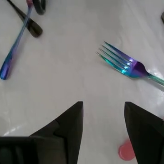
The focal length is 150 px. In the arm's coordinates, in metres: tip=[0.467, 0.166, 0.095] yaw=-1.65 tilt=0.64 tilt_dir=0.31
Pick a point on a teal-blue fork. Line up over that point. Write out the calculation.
Teal-blue fork: at (139, 70)
Spot straight below the gripper: (117, 111)
Error right in the image ≈ 0.031 m
Error up in the image ≈ 0.052 m
Image right, in the arm's axes = (cos(yaw), sin(yaw)) = (cos(-1.65), sin(-1.65)) = (-0.079, -0.997)
Image up, in the arm's axes = (-sin(yaw), cos(yaw)) = (0.997, -0.079)
Move = error right × image right + error up × image up = 0.031 × (-0.079, -0.997) + 0.052 × (0.997, -0.079) = (0.049, -0.035) m
New position = tip + move = (0.467, 0.166) + (0.049, -0.035) = (0.516, 0.131) m
Length of the move = √(0.049² + (-0.035)²) = 0.060 m
Lined up already (within 0.02 m)? 0.060 ≥ 0.02, so no
